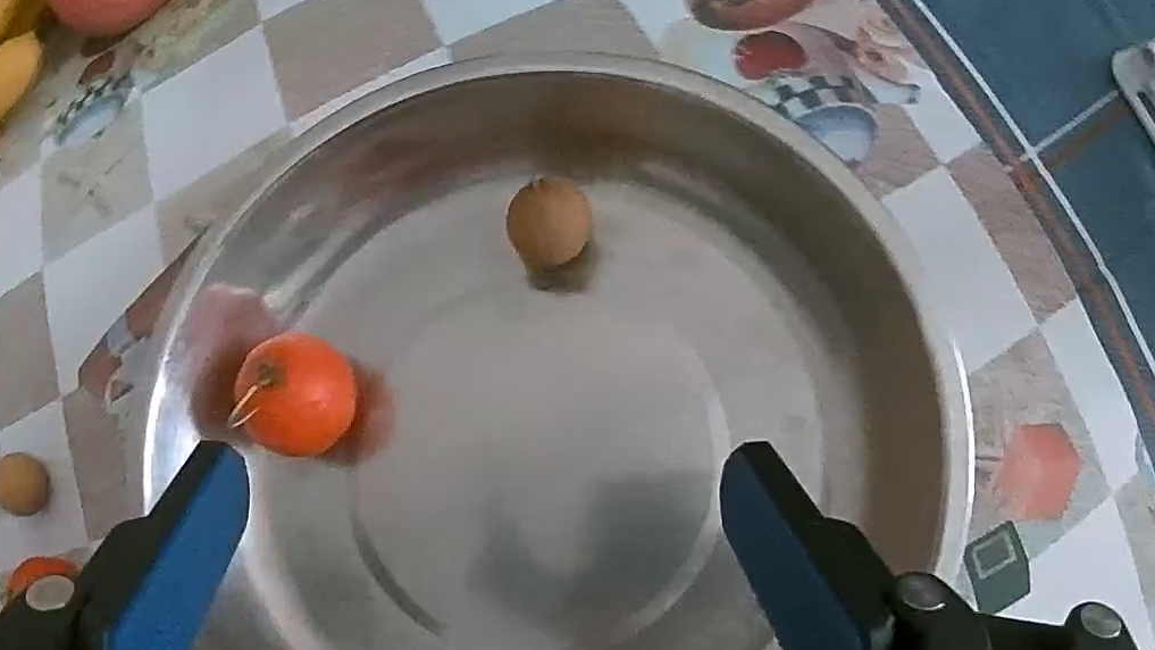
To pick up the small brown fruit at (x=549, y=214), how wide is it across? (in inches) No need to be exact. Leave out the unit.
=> 1
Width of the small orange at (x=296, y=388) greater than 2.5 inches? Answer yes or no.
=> No.
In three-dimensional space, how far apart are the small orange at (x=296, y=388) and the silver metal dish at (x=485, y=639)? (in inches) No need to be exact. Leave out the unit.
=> 4
